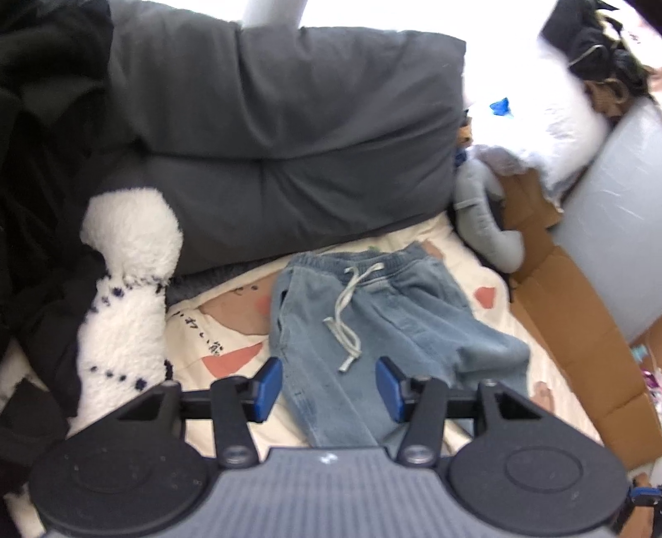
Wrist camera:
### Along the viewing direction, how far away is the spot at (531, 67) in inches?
approximately 20.9 in

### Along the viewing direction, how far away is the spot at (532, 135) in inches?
approximately 23.7 in

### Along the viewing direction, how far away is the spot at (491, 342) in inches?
approximately 19.0 in

